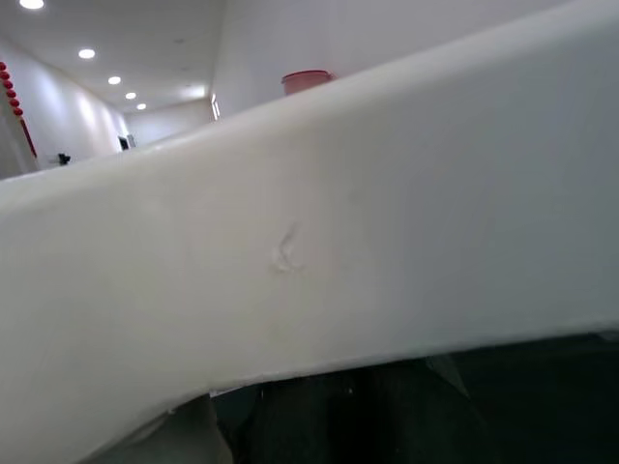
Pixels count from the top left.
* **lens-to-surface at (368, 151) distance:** 0.064 metres
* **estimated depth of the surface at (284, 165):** 0.066 metres
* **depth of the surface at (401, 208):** 0.066 metres
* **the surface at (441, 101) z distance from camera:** 0.061 metres
